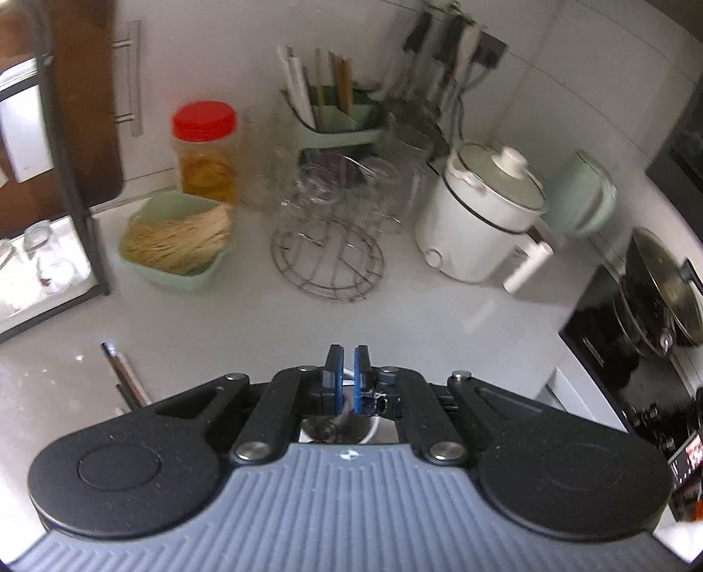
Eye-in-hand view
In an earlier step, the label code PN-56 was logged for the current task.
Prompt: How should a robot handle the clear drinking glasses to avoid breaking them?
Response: Grip gently and move slowly

Prompt: Please determine how far apart the cooker at (x=478, y=224) and the spot at pixel (x=469, y=215) are. In cm, please.
Response: ~1.9 cm

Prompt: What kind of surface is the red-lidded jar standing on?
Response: A pale kitchen countertop

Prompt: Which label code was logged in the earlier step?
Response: The label code logged was PN-56.

Prompt: Which one is less deep in the scene, the spot at pixel (x=427, y=96) or the noodle basket at (x=175, y=255)?
Response: Should be the noodle basket at (x=175, y=255).

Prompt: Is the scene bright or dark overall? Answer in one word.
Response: Bright

